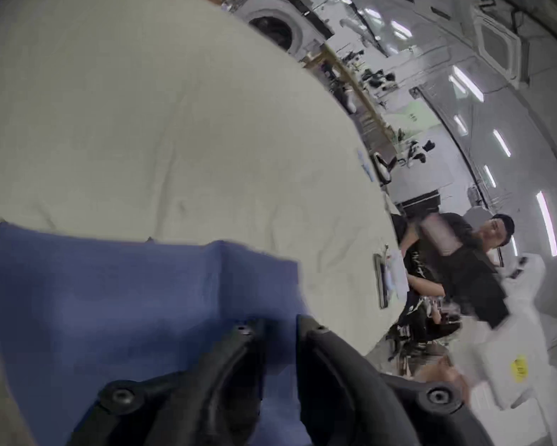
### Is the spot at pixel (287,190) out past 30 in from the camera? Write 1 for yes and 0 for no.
0

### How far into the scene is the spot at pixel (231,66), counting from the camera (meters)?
I'd say 0.315 m.

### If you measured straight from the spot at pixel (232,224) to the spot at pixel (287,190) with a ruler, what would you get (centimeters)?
Around 12.4 cm.

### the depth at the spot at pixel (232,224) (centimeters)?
It's 20.2 cm away.

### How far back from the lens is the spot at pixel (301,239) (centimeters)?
I'd say 28.2 cm.

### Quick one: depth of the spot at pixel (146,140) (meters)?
Approximately 0.155 m.

